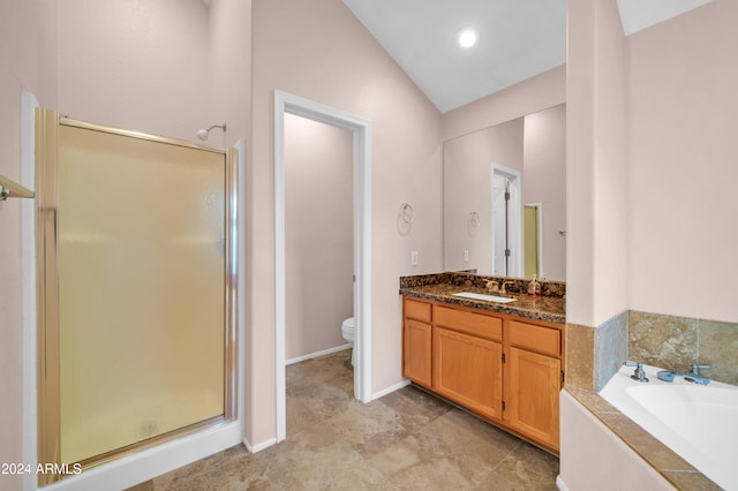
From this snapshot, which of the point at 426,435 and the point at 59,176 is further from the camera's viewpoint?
the point at 426,435

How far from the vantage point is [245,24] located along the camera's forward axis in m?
1.97

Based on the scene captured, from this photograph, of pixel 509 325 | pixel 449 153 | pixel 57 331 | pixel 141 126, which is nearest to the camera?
pixel 57 331

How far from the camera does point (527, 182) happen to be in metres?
2.51

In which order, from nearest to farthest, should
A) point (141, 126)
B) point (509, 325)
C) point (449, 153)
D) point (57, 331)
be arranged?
point (57, 331) → point (509, 325) → point (141, 126) → point (449, 153)

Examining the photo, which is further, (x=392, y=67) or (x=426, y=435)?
(x=392, y=67)

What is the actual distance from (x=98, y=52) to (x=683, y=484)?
384 centimetres

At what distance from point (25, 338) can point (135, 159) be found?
98 cm

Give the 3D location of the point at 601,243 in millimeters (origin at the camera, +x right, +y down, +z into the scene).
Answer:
(1104, -8, 1477)

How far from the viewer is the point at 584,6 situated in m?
1.45

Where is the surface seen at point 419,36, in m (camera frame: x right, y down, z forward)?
(0.39, -1.64, 2.43)

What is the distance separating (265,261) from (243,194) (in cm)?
46

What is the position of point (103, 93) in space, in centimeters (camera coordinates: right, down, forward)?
(-198, -113, 231)

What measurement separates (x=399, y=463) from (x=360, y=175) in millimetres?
1937

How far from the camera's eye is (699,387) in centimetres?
147

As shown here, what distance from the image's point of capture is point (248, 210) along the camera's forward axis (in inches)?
77.0

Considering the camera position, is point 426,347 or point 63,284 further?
point 426,347

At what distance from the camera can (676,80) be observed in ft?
5.41

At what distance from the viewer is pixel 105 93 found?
7.61ft

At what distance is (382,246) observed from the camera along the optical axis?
2539mm

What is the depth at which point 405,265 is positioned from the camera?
2.73 m

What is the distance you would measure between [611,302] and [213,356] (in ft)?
7.61

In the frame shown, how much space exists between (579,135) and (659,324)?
1156 mm
